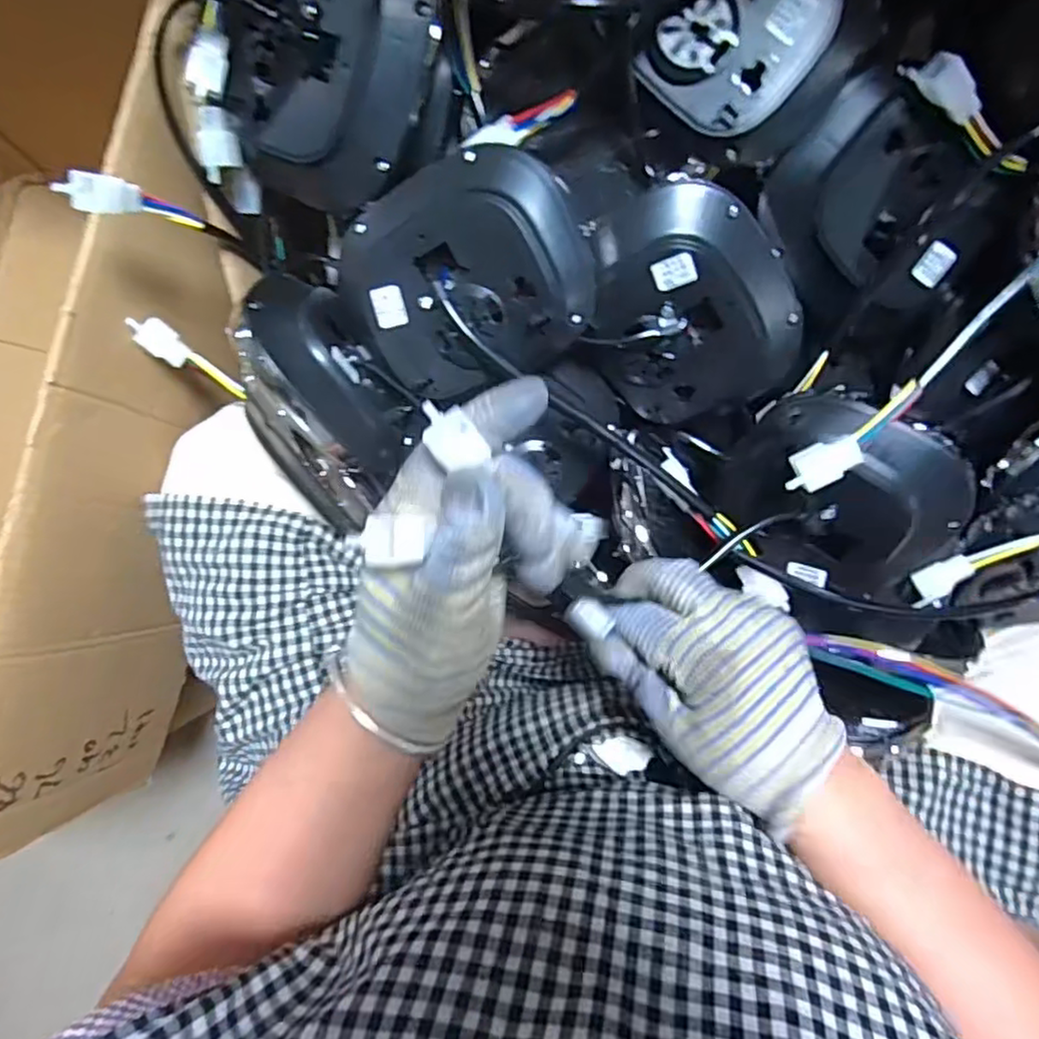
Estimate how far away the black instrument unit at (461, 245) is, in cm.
38.6
